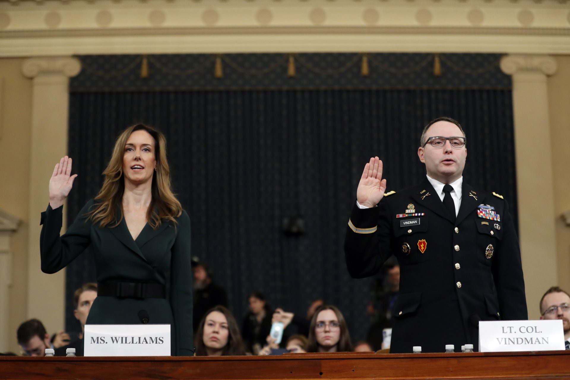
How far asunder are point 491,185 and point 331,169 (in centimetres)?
201

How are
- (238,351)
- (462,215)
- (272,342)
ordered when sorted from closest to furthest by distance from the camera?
(462,215) → (238,351) → (272,342)

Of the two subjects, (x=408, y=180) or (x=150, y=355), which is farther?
(x=408, y=180)

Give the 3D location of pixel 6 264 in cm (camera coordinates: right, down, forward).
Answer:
(-333, 89, 1772)

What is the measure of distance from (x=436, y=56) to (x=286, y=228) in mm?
2923

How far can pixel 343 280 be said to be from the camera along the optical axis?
717 inches

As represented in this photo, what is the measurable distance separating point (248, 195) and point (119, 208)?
13075mm

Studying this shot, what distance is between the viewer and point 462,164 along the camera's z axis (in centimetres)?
565

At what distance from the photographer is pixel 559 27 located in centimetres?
1875

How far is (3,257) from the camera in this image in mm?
17781

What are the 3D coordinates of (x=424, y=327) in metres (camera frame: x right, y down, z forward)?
(0.50, 0.49, 5.35)

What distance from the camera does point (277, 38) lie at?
61.4 ft

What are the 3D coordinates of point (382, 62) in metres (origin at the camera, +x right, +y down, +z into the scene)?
(1.24, -1.62, 18.78)

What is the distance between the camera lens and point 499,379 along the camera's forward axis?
3.98 meters

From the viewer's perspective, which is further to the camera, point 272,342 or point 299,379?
point 272,342

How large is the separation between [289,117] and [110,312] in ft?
44.9

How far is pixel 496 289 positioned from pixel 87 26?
1391 centimetres

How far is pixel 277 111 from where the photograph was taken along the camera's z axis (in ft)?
61.8

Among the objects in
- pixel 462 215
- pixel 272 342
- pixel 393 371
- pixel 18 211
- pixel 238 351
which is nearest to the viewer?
pixel 393 371

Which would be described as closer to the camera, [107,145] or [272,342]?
[272,342]

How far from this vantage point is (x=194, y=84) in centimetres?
1881

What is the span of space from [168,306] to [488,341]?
1518mm

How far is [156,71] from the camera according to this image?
741 inches
